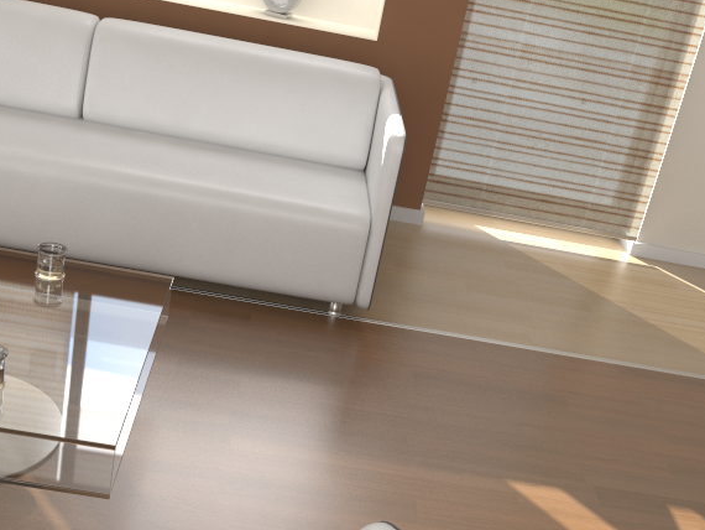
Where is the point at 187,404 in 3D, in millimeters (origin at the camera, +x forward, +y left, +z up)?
(2973, 451, -380)

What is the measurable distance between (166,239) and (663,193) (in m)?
2.40

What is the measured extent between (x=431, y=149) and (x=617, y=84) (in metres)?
0.83

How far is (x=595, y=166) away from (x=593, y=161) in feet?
0.08

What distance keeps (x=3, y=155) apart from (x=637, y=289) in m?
2.57

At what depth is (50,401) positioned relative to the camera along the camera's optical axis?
227cm

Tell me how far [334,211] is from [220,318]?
0.50 metres

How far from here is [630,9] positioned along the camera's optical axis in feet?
15.0

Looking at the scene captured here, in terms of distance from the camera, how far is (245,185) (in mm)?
3595

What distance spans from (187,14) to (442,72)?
3.48 feet

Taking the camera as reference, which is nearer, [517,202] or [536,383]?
[536,383]

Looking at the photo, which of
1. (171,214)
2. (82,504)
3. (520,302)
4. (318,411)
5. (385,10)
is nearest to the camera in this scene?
(82,504)

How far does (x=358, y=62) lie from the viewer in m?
4.55

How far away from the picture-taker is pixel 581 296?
4.35m

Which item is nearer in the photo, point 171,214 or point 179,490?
point 179,490

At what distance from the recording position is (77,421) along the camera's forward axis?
2.22 metres

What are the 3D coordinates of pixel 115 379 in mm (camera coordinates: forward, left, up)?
(2414, 526, -254)

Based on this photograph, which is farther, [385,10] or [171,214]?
[385,10]

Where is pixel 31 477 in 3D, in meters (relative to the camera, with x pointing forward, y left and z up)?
(2.19, 0.65, -0.43)

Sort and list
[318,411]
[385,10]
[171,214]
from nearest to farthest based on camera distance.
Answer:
[318,411], [171,214], [385,10]

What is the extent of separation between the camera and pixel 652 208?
16.1 ft

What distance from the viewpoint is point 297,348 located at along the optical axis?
343cm

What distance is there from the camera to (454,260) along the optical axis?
4.46 m
